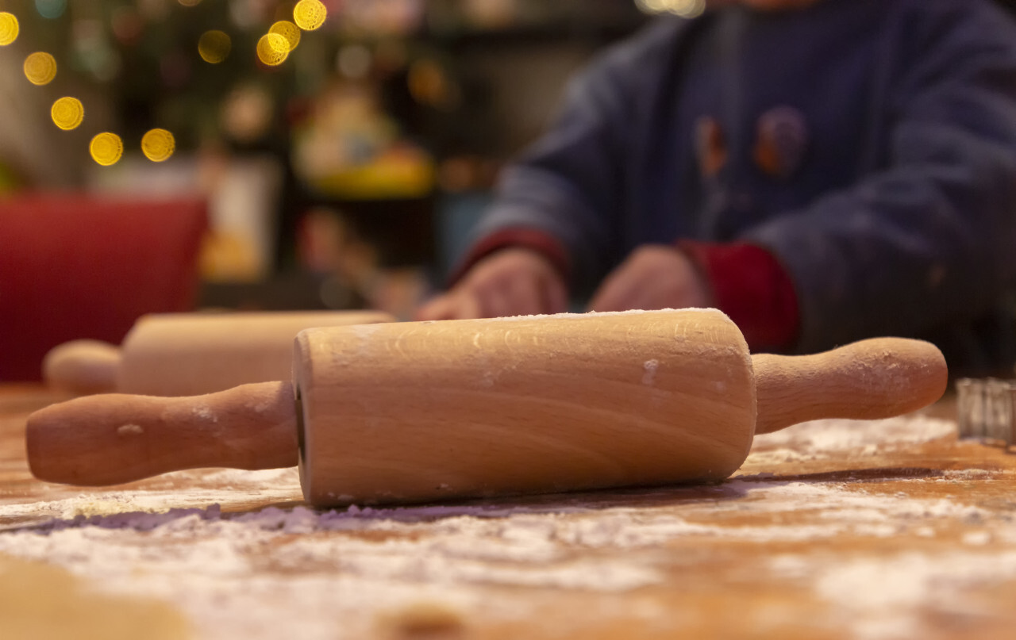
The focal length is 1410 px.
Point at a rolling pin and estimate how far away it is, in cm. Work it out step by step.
Location: (490, 409)
Edges: (28, 445), (945, 374)
Apparent span = sqrt((945 - 28)^2 + (445 - 374)^2) = 920 px
Physical span ≈ 22.7 cm
Depth = focal length * physical span / apparent span = 1410 * 22.7 / 920 = 34.8 cm
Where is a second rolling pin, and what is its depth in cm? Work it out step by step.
Location: (192, 350)
Edges: (46, 375), (394, 320)
Apparent span = sqrt((394 - 46)^2 + (375 - 320)^2) = 352 px
Physical span ≈ 12.4 cm
Depth = focal length * physical span / apparent span = 1410 * 12.4 / 352 = 49.7 cm
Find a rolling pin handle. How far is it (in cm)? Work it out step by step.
Location: (162, 434)
Edges: (28, 447), (296, 423)
Apparent span = sqrt((296 - 28)^2 + (447 - 423)^2) = 269 px
Physical span ≈ 6.6 cm
Depth = focal length * physical span / apparent span = 1410 * 6.6 / 269 = 34.6 cm
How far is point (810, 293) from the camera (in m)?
0.554
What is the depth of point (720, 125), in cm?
71.2
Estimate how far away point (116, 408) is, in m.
0.345
